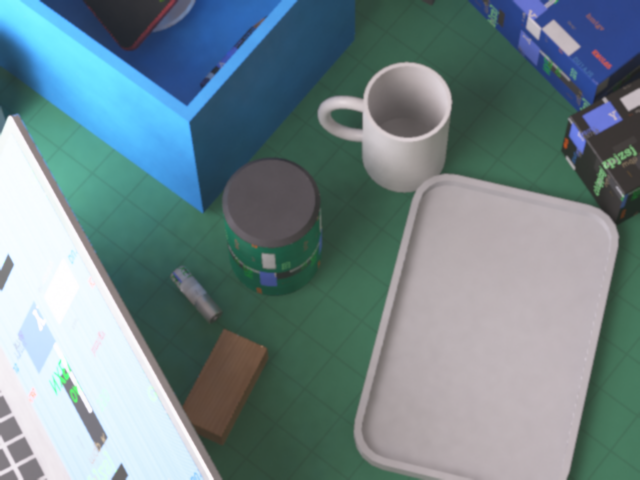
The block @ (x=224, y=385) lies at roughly 156 centimeters from the camera.
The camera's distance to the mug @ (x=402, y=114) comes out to 166 centimeters.
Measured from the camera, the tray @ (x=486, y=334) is 159 centimeters away.
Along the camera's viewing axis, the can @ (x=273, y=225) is 151 centimeters out.
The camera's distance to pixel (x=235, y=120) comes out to 157 centimeters.
